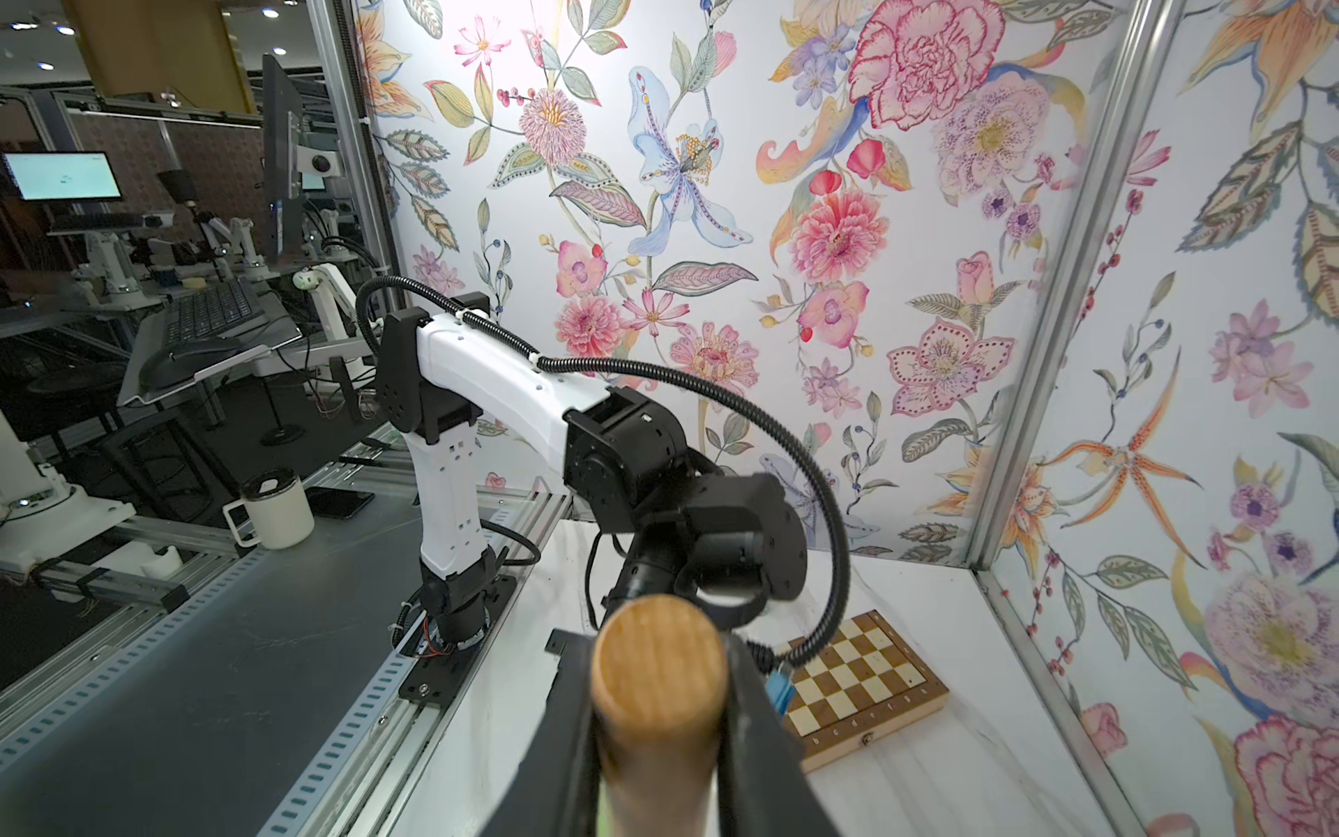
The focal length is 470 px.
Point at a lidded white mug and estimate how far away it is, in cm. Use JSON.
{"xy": [275, 510], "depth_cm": 75.4}
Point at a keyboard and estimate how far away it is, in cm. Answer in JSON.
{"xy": [211, 309], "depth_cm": 71.5}
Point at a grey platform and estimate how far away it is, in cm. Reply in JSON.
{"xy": [217, 653], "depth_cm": 62.7}
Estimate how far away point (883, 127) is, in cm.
61.4
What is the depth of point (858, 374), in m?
0.744
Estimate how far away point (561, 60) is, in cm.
64.3
